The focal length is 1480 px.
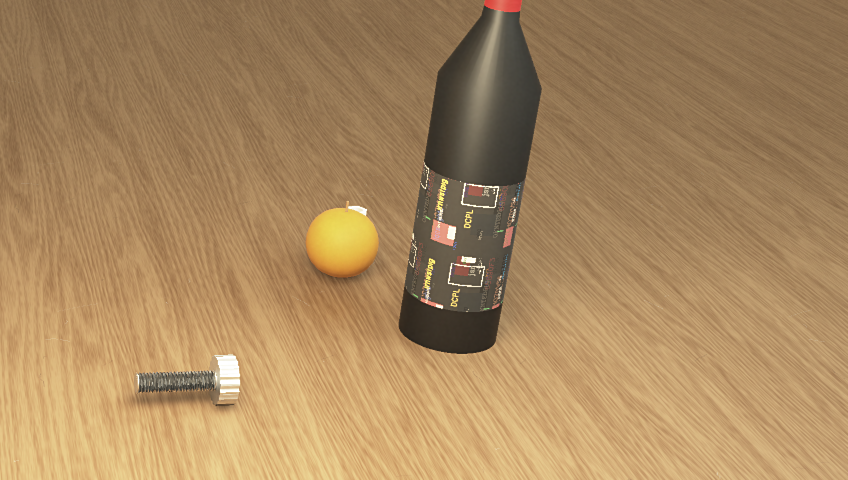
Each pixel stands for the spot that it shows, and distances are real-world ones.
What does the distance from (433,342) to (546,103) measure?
2.862 feet

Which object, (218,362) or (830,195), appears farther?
(830,195)

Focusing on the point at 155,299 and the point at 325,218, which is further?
the point at 325,218

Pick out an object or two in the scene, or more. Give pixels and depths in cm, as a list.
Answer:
- bolt (212,380): 111.9 cm

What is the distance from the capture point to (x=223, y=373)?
1110 mm

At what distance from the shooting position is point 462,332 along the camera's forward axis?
4.168 ft

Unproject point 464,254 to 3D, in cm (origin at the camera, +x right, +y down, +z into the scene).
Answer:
(3.4, 1.2, 124.3)

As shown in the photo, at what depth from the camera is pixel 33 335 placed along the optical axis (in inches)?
46.91

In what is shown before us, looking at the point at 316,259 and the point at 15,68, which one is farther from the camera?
the point at 15,68

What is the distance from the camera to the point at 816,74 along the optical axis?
2517 millimetres

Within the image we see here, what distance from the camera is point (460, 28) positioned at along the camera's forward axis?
244.2 centimetres

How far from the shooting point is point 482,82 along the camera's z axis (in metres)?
1.19

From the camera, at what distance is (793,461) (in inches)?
46.60

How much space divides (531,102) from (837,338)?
1.438 ft

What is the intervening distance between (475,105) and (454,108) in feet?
0.06

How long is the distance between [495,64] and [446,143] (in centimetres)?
7.7

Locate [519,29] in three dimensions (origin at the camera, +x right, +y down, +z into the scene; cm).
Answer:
(7.8, -17.2, 121.0)

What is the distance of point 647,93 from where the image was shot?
222.3cm
